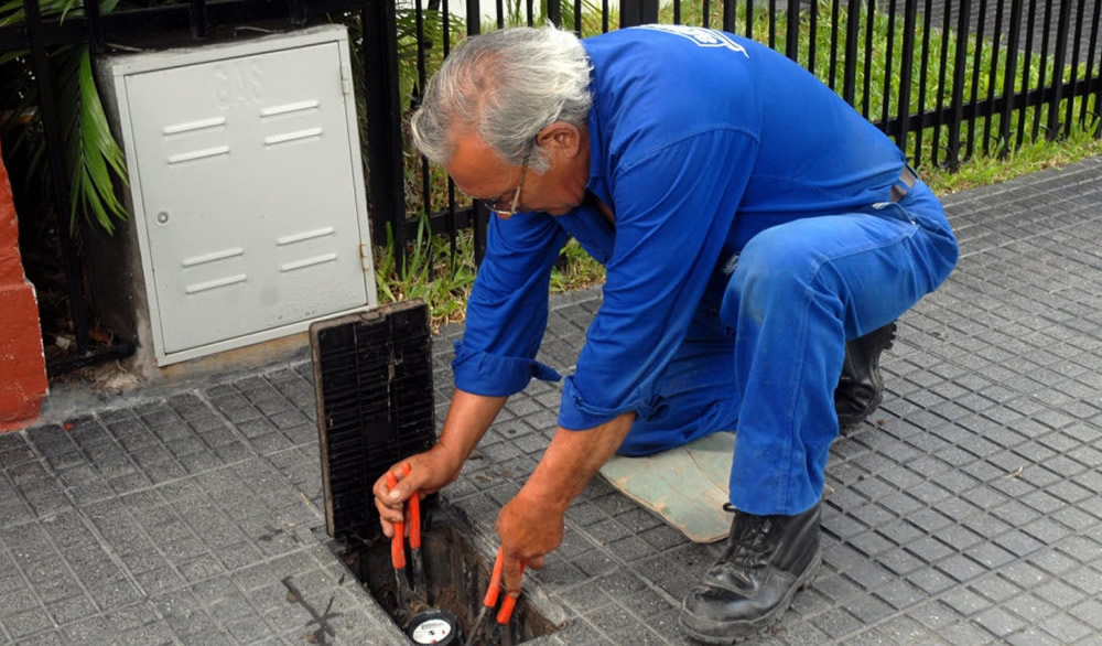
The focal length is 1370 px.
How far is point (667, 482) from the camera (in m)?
3.570
